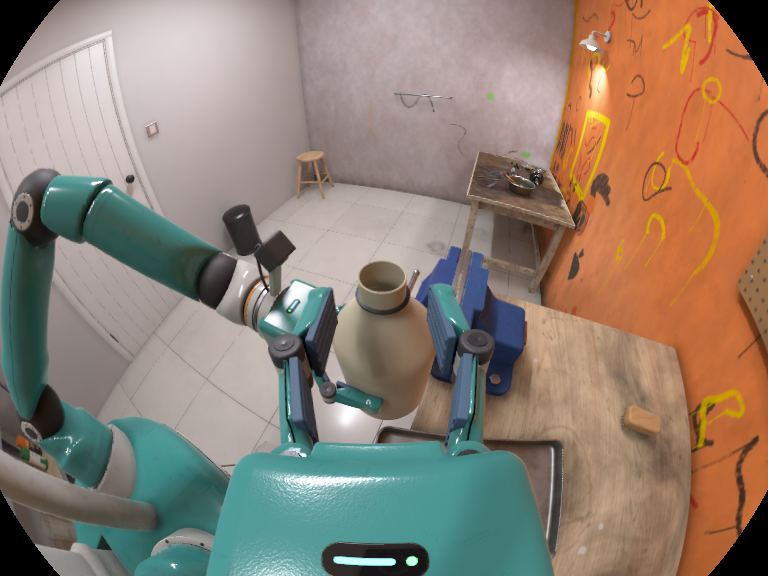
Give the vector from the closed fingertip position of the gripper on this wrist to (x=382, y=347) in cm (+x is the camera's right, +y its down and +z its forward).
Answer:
(0.0, 2.6, 4.1)

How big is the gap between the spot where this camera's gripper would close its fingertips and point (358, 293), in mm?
47

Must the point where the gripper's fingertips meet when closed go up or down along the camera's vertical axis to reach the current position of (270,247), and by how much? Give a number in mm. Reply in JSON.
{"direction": "up", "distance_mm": 46}

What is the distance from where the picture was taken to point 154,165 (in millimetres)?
1109

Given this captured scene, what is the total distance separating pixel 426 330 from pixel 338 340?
2.66 inches

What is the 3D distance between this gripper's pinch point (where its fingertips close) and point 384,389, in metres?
0.090

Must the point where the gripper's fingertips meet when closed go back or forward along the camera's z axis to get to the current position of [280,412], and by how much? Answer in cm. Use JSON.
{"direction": "back", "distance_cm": 5.5}

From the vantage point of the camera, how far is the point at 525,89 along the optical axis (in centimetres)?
146.6

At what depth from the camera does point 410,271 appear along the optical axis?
180.4cm

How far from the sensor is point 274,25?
1356 millimetres

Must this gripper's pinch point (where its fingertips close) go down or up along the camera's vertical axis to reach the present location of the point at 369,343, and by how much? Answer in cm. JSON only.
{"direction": "down", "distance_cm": 2.3}

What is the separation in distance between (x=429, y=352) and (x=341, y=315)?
7.4 cm

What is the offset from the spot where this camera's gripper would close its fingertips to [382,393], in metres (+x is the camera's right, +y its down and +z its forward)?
(0.000, 0.072, 0.068)

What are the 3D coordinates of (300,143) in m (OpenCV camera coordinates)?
(-0.912, -1.579, 2.458)

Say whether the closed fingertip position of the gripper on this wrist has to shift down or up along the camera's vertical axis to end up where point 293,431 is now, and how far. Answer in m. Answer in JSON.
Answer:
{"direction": "down", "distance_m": 0.031}

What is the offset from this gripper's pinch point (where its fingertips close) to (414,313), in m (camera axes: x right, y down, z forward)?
(0.023, 0.003, 0.050)

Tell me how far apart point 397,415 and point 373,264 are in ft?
0.572

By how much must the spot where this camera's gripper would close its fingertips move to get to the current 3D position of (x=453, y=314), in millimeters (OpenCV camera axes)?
(33, -3, -21)

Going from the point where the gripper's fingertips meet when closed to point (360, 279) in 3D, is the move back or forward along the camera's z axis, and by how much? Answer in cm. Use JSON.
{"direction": "forward", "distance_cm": 3.7}

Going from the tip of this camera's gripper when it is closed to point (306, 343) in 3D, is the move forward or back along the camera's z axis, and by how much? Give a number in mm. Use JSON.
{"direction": "back", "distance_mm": 32}
